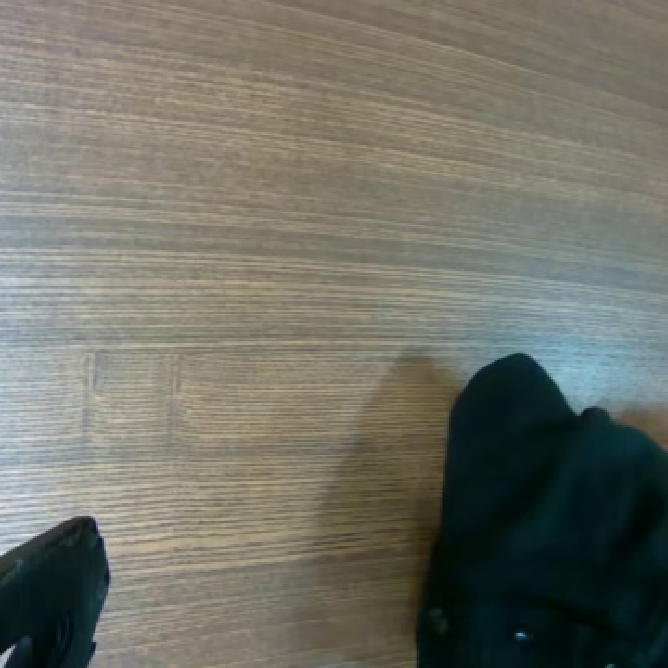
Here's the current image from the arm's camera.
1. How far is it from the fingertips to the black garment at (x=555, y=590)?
0.24 m
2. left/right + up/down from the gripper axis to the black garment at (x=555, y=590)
right: 0.08 m, then down: 0.17 m
